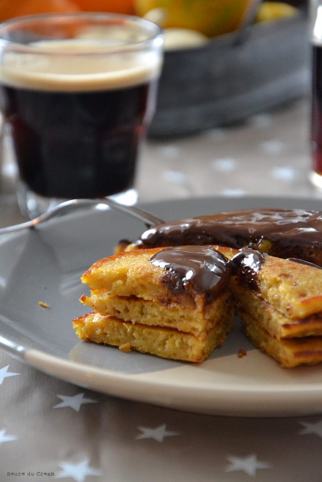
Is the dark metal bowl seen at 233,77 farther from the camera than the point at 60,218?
yep
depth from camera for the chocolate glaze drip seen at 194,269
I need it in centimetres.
35.8 centimetres
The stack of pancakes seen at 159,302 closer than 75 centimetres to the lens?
yep
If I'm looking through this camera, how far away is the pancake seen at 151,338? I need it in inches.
14.2 inches
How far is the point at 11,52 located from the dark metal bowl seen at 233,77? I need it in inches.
7.4 inches
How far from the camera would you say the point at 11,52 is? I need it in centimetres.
49.7 centimetres
